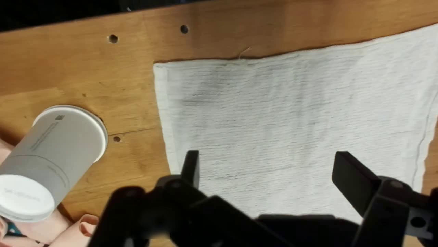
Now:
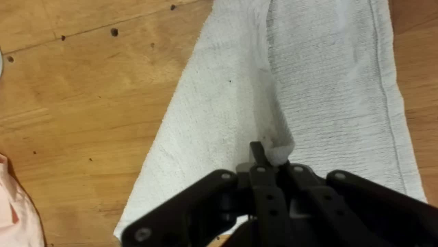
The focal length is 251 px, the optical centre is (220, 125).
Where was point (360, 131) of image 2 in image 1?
hidden
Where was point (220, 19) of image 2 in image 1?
[325, 119]
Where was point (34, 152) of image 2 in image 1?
hidden
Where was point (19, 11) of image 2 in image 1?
[137, 101]
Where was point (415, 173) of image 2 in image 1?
hidden
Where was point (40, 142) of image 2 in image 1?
hidden
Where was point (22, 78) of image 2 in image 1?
[127, 154]
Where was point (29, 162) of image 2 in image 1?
hidden
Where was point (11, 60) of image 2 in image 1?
[119, 140]
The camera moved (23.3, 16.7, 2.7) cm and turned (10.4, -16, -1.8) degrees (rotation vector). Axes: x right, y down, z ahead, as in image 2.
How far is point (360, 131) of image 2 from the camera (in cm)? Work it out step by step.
In image 1: hidden, so can't triangulate
Depth ≈ 26.9 cm
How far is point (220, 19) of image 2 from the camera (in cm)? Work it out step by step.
In image 1: (325, 119)
Lens distortion: small
With the camera's turn undone = (325, 119) rotated by (-10.4, 16, 1.8) degrees = (423, 174)
Parallax in x = 423 - 220 = 203 px
Pixels from centre = 423 - 220 = 203 px
Depth = (focal length · move right - pixels from centre · move ahead) / parallax = (251 · 23.3 - 203 · 2.7) / 203 = (5848.3 - 548.1) / 203 = 5300.2 / 203 = 26.1 cm
